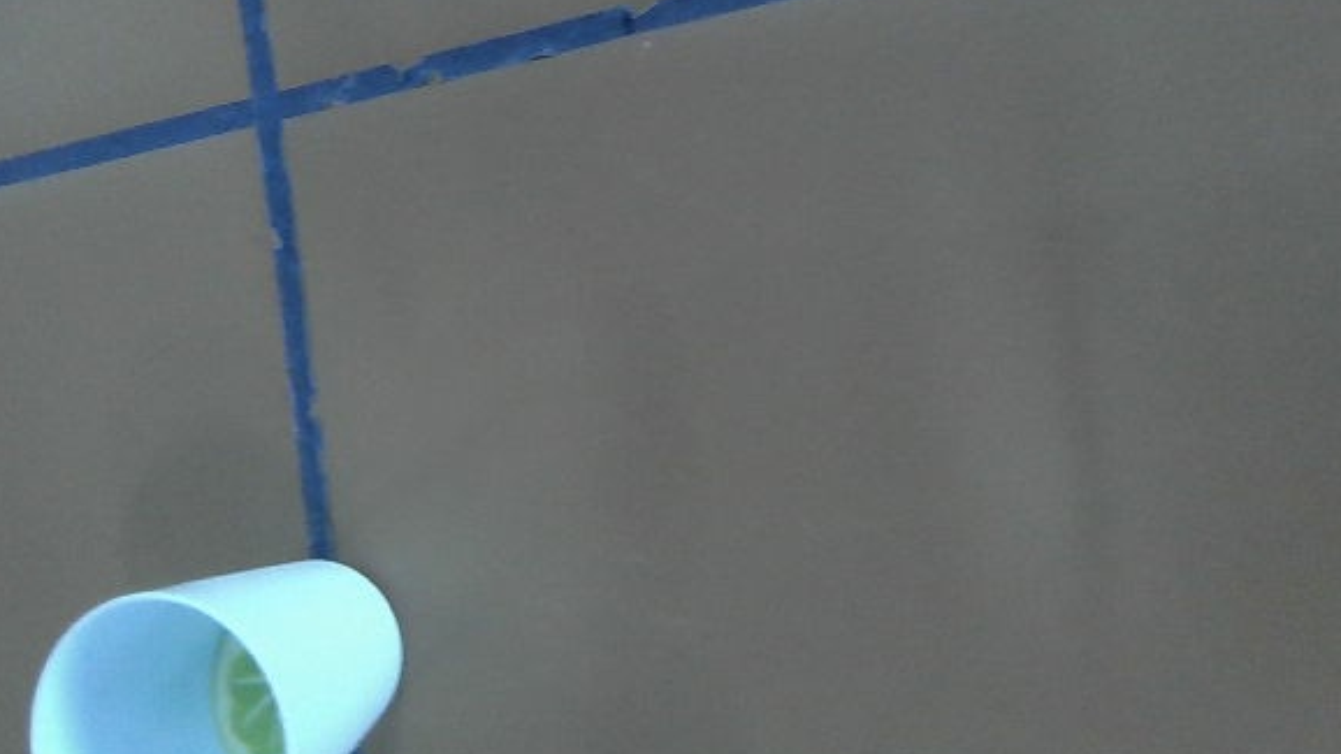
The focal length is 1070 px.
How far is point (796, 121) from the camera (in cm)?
31.9
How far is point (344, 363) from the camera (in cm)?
35.2
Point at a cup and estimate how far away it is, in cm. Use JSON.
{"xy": [207, 699], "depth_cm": 32.8}
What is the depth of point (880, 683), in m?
0.307
